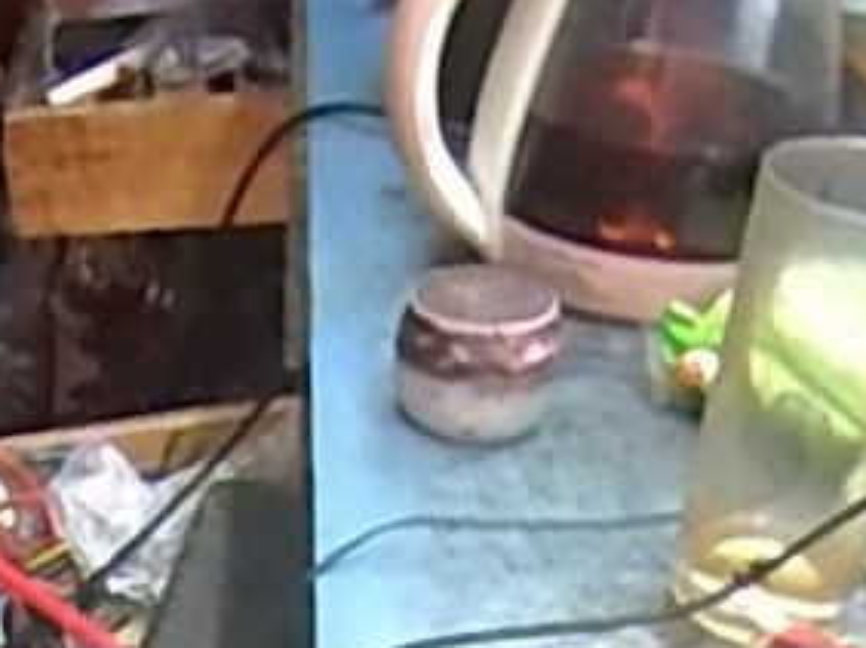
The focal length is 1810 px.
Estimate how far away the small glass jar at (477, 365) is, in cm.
69.9
